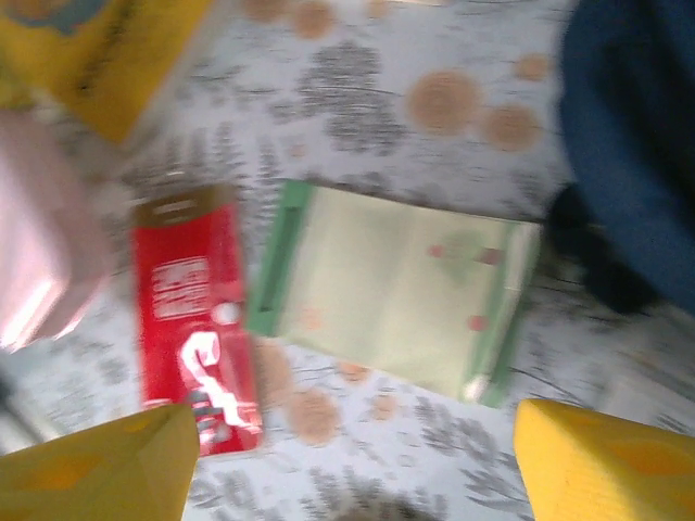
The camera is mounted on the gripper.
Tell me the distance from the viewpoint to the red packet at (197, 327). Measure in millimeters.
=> about 256 mm
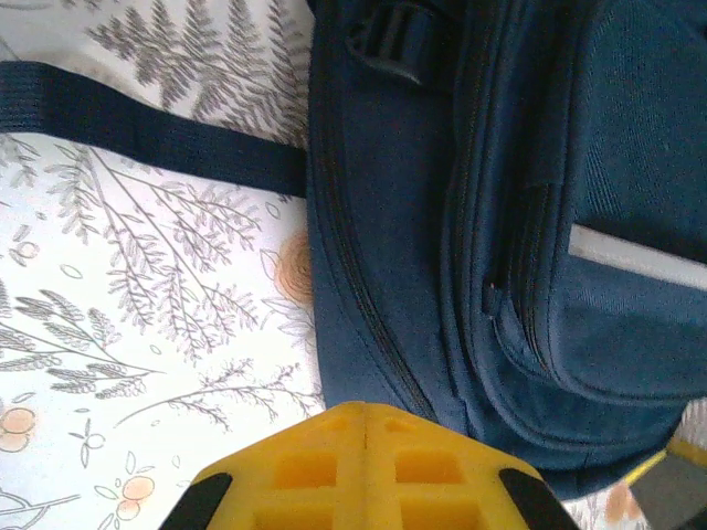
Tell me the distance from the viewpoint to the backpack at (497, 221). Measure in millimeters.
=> about 154 mm
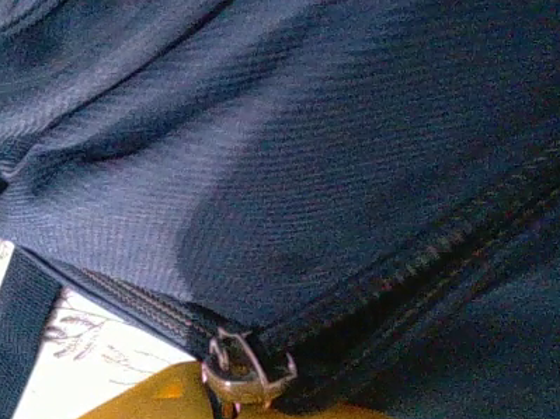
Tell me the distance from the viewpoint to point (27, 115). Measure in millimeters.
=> about 83 mm
